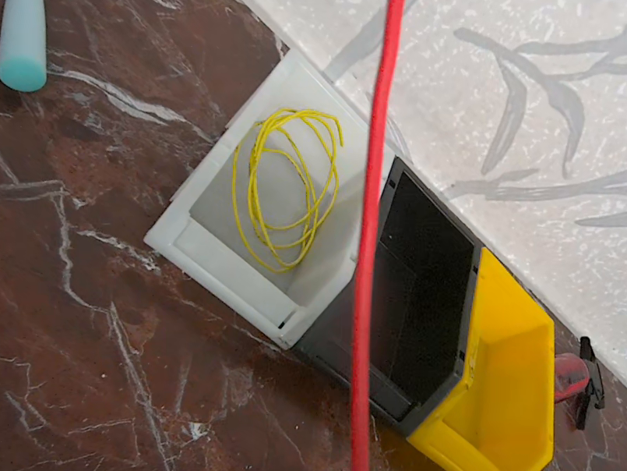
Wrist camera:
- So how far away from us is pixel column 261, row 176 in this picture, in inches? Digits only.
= 17.7
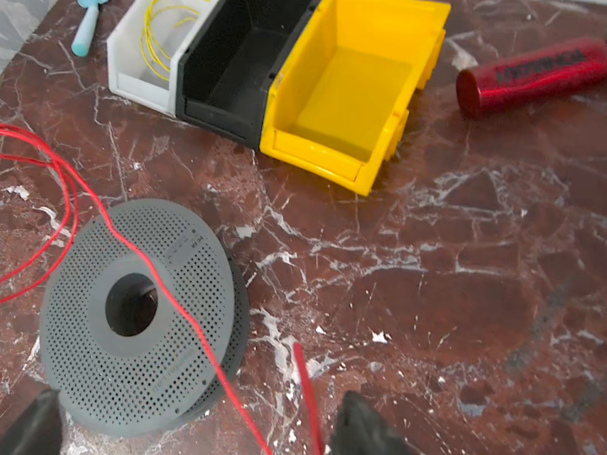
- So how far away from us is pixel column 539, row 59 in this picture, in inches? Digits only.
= 16.3
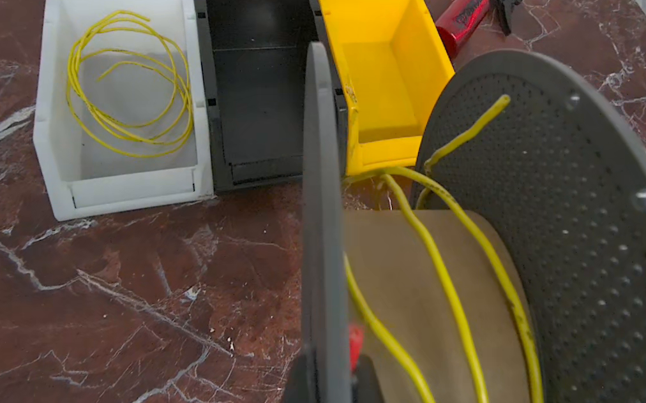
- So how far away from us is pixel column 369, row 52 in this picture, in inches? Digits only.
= 19.8
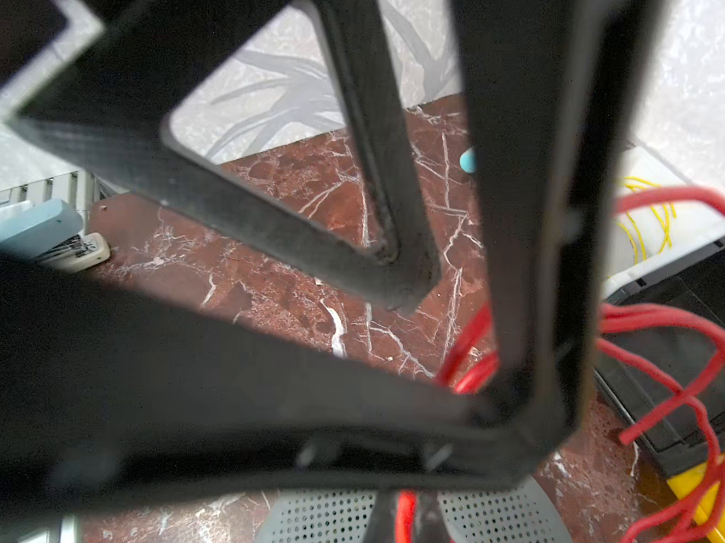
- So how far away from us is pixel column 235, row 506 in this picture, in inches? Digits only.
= 11.8
